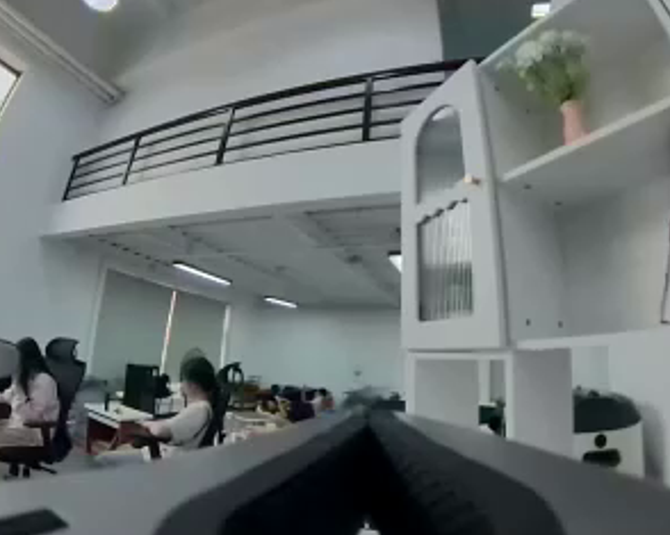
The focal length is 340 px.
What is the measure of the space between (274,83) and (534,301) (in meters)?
3.53

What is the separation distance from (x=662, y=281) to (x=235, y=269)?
5151 mm

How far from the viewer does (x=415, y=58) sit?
2.83 m

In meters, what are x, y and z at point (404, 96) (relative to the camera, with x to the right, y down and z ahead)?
(0.583, -1.479, 2.708)

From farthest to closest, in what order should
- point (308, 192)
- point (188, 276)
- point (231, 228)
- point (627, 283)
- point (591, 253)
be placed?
point (188, 276) > point (231, 228) > point (308, 192) > point (591, 253) > point (627, 283)

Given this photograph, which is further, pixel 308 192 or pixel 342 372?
pixel 342 372

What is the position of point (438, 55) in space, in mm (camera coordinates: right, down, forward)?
(937, -1978, 2756)

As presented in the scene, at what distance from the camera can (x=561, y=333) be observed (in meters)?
0.62

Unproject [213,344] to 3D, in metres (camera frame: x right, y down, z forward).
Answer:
(-2.545, 1.621, 7.012)

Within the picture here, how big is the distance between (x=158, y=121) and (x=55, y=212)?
1978 millimetres

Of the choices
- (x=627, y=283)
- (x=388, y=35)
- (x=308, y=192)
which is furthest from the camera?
(x=388, y=35)

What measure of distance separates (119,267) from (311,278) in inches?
122.55

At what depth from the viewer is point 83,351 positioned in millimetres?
4579

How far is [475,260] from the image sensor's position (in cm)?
62.1

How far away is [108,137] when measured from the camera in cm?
430.5

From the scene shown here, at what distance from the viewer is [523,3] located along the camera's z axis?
264.3cm

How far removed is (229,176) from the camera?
2934mm

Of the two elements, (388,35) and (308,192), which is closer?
(308,192)

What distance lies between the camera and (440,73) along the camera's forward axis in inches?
103.42

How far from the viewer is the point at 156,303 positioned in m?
6.02

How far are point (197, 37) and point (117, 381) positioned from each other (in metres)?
5.32

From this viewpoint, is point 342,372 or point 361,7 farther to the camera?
point 342,372

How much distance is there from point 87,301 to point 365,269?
422.1 centimetres
